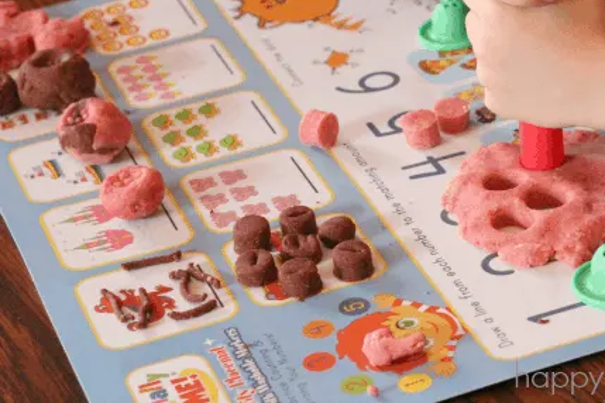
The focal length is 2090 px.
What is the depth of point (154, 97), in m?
1.108
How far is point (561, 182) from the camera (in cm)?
100.3
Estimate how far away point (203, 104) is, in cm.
109.9
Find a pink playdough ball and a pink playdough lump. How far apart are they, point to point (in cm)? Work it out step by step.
Pink playdough ball: at (93, 130), depth ≈ 104.7 cm
Pink playdough lump: at (553, 199), depth ≈ 100.2 cm
Gap across the image ≈ 22.9 cm
Depth gap = 104.7 - 100.2 = 4.5 cm
Total distance = √(gap across the image² + depth gap²) = √(22.9² + 4.5²) = 23.3 cm
